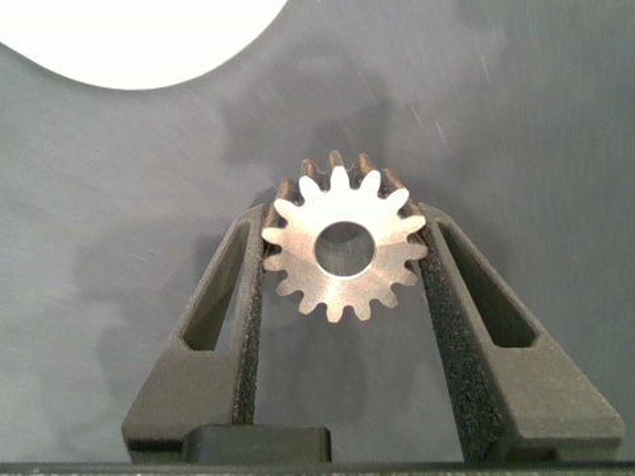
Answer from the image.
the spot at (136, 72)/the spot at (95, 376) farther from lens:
the spot at (95, 376)
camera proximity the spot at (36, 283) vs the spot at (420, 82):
the spot at (420, 82)
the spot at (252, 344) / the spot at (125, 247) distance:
110 millimetres
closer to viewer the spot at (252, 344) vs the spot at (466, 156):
the spot at (252, 344)
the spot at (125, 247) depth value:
171 millimetres
